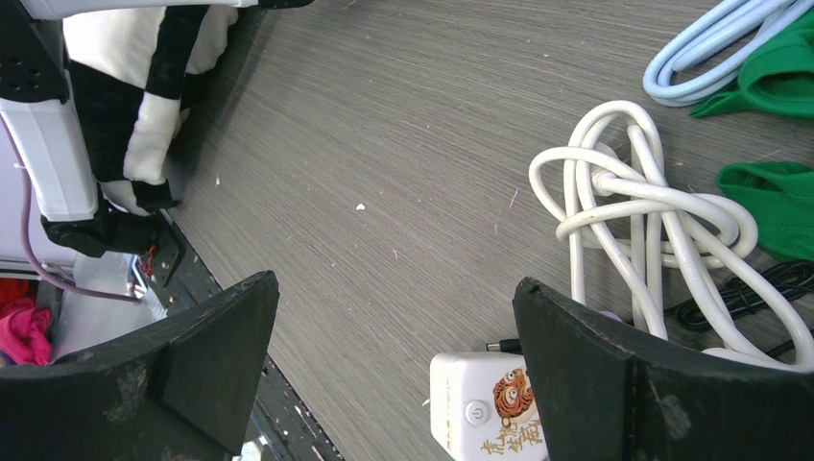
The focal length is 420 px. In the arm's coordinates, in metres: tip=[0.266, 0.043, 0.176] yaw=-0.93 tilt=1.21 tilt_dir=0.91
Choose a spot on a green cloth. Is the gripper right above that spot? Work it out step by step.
Green cloth: pixel (767, 194)
Where the gripper would land: (536, 312)
Offset right in the picture: about 0.128 m
Offset up in the picture: about 0.052 m
Picture right, in the arm's axes = (cos(yaw), sin(yaw)) = (cos(-0.93), sin(-0.93)) = (0.598, -0.802)
Picture up, in the arm's axes = (-sin(yaw), cos(yaw)) = (0.802, 0.598)
Move = offset right * picture right + offset up * picture up = 0.128 * (0.598, -0.802) + 0.052 * (0.802, 0.598) = (0.118, -0.072) m
Goal = tip + move = (0.266, 0.043) + (0.118, -0.072) = (0.384, -0.029) m
Distance to move = sqrt(0.118^2 + (-0.072)^2) = 0.138 m
Lined up (within 0.02 m)? 0.138 >= 0.02, so no
